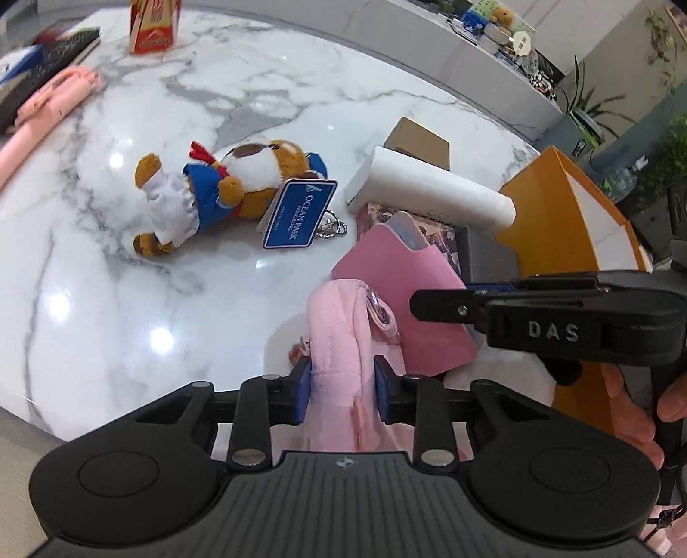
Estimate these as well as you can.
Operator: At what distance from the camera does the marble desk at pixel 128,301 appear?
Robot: Its depth is about 16.3 centimetres.
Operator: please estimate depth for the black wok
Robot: I can't tell, because I don't see any black wok.
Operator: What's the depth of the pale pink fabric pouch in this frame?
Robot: Its depth is about 13.2 centimetres.
